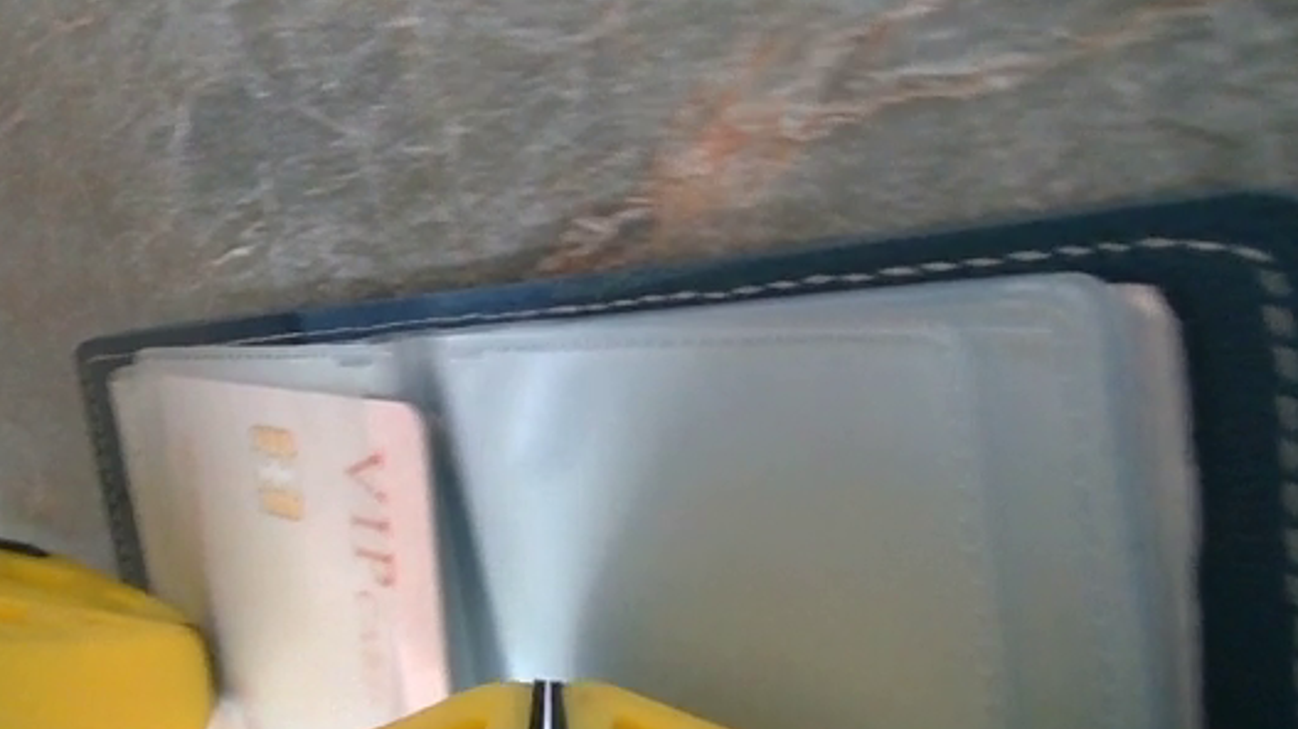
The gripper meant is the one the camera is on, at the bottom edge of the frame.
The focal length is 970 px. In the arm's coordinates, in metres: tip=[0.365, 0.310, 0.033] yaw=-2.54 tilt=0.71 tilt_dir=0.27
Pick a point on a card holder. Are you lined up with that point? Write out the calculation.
Card holder: at (1257, 469)
Where the gripper would land if it went straight down: (602, 689)
Error right in the image ≈ 0.050 m
Error up in the image ≈ 0.035 m
Image right, in the arm's axes = (cos(yaw), sin(yaw)) = (cos(-2.54), sin(-2.54)) = (-0.824, -0.566)
Image up, in the arm's axes = (-sin(yaw), cos(yaw)) = (0.566, -0.824)
Move = error right × image right + error up × image up = 0.050 × (-0.824, -0.566) + 0.035 × (0.566, -0.824) = (-0.021, -0.057) m
Target = tip + move = (0.365, 0.310) + (-0.021, -0.057) = (0.344, 0.253) m
Distance to move = √((-0.021)² + (-0.057)²) = 0.061 m
Lined up (within 0.02 m)? 0.061 ≥ 0.02, so no
